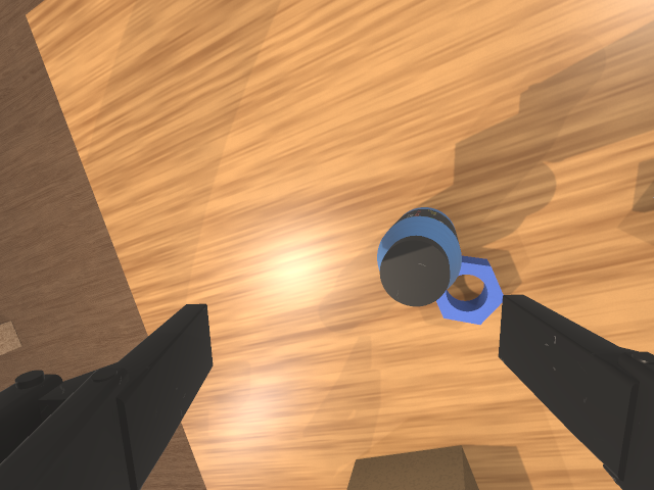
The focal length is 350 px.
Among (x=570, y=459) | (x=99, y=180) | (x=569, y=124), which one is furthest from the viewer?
(x=99, y=180)

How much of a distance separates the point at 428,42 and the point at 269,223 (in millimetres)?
164

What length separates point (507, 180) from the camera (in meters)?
0.222

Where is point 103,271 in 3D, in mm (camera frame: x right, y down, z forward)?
(-854, 100, 1357)

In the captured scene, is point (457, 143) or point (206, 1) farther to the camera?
point (206, 1)

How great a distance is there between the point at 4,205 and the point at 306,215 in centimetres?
177.3

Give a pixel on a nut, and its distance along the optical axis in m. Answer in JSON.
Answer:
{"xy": [477, 304], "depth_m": 0.228}

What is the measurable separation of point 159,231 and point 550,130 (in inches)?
11.87

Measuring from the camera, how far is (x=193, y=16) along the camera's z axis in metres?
0.264

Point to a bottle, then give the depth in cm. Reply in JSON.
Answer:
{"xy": [419, 257], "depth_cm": 15.3}

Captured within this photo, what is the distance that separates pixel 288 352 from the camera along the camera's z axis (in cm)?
29.4

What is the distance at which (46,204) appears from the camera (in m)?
1.383

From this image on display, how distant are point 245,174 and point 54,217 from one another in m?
1.492

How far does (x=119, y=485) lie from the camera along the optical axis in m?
0.069

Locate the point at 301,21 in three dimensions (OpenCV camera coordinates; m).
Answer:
(-0.017, -0.152, 0.241)

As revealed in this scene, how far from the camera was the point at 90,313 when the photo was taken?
4.666 feet

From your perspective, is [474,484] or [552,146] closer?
[552,146]

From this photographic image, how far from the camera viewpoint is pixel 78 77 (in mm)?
306

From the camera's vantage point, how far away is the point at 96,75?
0.300m
